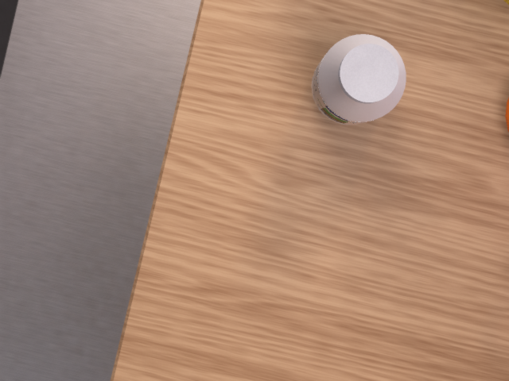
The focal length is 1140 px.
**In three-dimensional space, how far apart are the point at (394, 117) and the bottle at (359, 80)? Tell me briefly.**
Roughly 12.4 cm.

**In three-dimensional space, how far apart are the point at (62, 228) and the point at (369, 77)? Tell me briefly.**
Roughly 78.3 cm.

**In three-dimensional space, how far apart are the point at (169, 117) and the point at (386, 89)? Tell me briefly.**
Roughly 73.9 cm.

